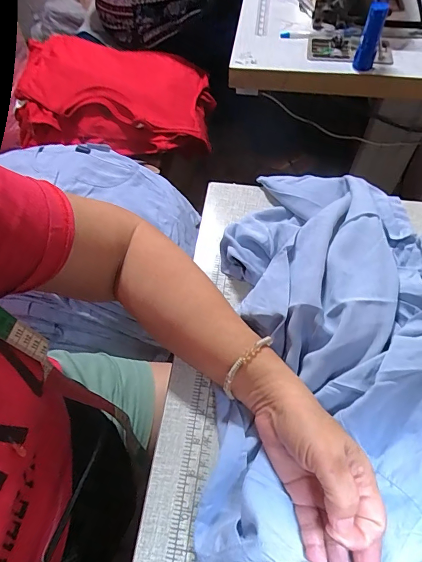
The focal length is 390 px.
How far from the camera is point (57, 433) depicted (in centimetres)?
35.1

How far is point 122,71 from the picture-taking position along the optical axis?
37.64 inches

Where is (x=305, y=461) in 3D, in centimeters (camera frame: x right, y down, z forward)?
(6.5, 12.5, 27.1)

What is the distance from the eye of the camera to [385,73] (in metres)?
0.682

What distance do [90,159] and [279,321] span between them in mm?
574

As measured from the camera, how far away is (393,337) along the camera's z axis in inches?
13.00

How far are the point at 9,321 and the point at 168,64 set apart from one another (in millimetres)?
923

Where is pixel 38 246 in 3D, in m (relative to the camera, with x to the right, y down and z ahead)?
(-0.131, -0.026, 0.297)

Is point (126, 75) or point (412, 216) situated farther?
point (126, 75)

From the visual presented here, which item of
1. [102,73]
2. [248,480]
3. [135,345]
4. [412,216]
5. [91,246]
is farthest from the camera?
[102,73]

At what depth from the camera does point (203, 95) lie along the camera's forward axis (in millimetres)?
1024

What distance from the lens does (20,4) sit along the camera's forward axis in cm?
173.0

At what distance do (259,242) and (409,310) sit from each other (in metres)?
0.163

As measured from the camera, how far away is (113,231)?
1.166 ft

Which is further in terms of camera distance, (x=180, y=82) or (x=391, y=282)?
(x=180, y=82)

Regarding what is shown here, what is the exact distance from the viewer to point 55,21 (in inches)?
61.58

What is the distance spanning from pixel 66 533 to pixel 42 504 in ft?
0.172

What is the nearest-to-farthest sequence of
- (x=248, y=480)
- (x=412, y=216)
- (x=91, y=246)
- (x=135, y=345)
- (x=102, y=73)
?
(x=248, y=480), (x=91, y=246), (x=412, y=216), (x=135, y=345), (x=102, y=73)

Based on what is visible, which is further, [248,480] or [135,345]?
[135,345]

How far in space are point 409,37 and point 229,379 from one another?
0.766 m

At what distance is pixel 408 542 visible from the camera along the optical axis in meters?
0.278

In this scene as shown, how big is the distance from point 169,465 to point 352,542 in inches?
5.82

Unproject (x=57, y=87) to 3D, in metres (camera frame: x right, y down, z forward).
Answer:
(-0.369, -0.465, 0.941)
